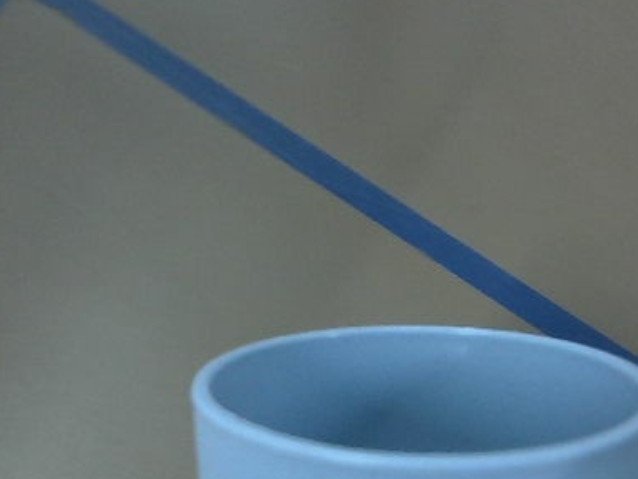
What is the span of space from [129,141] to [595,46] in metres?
0.16

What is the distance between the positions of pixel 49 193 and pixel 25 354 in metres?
0.05

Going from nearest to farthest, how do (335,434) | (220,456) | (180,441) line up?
(220,456)
(335,434)
(180,441)

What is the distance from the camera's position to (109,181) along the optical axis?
261 mm

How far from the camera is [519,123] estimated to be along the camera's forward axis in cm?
25.5

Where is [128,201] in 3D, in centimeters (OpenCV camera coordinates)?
(-6.2, -1.2, 25.9)

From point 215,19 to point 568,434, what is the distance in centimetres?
17.6

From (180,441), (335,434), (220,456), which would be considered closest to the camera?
(220,456)

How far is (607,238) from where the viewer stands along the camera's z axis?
0.25m

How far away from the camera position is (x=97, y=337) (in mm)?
255

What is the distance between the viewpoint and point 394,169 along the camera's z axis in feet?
0.84

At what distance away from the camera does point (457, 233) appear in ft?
0.83

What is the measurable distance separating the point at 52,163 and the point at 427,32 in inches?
5.15

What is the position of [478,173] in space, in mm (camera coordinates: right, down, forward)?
(52, -22, 254)

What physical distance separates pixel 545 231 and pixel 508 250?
0.044 feet

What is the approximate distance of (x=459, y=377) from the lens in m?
0.17

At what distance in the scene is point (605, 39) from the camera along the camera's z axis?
10.12 inches

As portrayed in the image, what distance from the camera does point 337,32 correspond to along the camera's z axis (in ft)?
0.86

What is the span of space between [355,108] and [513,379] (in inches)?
4.73

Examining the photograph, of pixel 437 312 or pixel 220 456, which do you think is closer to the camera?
pixel 220 456

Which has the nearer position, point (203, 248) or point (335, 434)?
point (335, 434)

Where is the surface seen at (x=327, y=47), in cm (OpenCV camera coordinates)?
(0.3, -6.3, 26.2)
